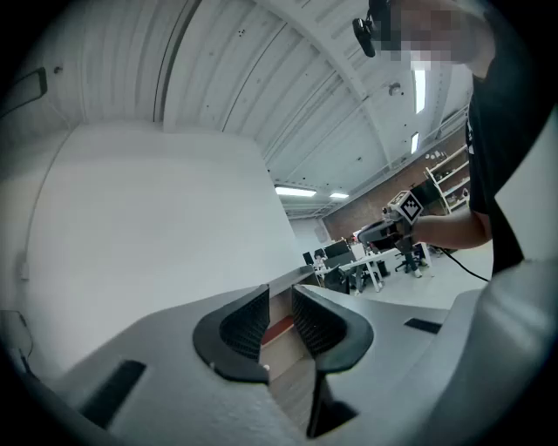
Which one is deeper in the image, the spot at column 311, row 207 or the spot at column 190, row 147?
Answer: The spot at column 311, row 207.
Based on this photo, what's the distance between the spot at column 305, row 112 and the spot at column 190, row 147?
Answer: About 1.40 m.
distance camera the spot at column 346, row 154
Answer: About 2.50 m.
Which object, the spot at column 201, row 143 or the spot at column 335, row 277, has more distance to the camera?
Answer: The spot at column 335, row 277.
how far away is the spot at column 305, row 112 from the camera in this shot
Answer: About 1.37 m.
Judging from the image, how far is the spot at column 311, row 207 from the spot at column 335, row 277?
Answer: About 3.39 m.
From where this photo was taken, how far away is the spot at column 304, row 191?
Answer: About 2.56 m.
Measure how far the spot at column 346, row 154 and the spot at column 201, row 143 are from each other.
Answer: About 2.74 m.
